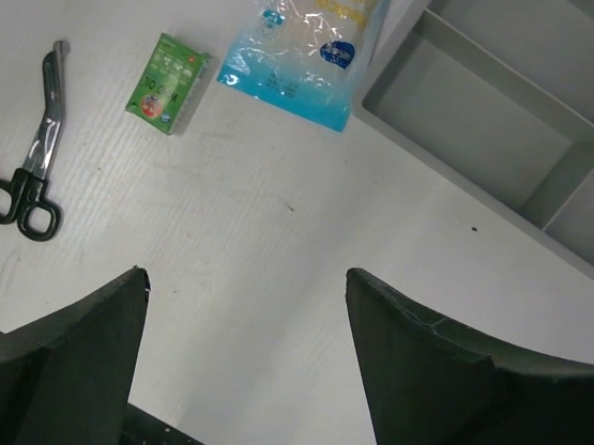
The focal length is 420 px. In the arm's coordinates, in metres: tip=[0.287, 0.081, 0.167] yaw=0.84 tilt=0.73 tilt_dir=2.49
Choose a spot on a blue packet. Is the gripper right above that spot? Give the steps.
Blue packet: pixel (300, 56)
Spot straight below the gripper: (262, 217)
Offset right in the picture ≈ 0.024 m
Offset up in the picture ≈ 0.109 m
Picture right, in the arm's axes = (cos(yaw), sin(yaw)) = (cos(0.84), sin(0.84)) = (0.667, 0.745)
Picture up, in the arm's axes = (-sin(yaw), cos(yaw)) = (-0.745, 0.667)
Move = offset right · picture right + offset up · picture up = 0.024 · (0.667, 0.745) + 0.109 · (-0.745, 0.667) = (-0.065, 0.091) m
Target = tip + move = (0.287, 0.081) + (-0.065, 0.091) = (0.222, 0.172) m
Length of the move = √((-0.065)² + 0.091²) = 0.112 m
Lined up (within 0.02 m)? 0.112 ≥ 0.02, so no
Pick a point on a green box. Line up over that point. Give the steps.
Green box: pixel (171, 75)
Spot straight below the gripper: (262, 217)
Offset right in the picture ≈ -0.060 m
Offset up in the picture ≈ 0.095 m
Picture right, in the arm's axes = (cos(yaw), sin(yaw)) = (cos(0.84), sin(0.84)) = (0.667, 0.745)
Picture up, in the arm's axes = (-sin(yaw), cos(yaw)) = (-0.745, 0.667)
Move = offset right · picture right + offset up · picture up = -0.060 · (0.667, 0.745) + 0.095 · (-0.745, 0.667) = (-0.111, 0.019) m
Target = tip + move = (0.287, 0.081) + (-0.111, 0.019) = (0.176, 0.100) m
Length of the move = √((-0.111)² + 0.019²) = 0.113 m
Lined up before moving (within 0.02 m)? 0.113 ≥ 0.02, so no
